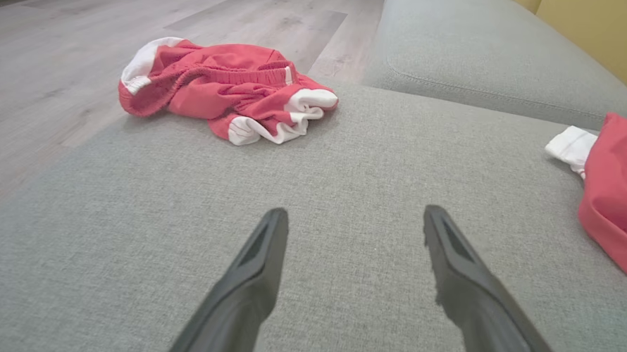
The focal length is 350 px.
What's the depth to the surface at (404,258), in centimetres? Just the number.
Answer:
21.2
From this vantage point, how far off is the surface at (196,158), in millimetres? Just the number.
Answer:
287
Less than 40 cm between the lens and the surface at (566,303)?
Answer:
yes
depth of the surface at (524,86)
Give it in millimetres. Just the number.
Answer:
572
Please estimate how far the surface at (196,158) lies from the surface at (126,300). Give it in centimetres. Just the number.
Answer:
12.5
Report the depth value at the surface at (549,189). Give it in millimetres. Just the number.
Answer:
271
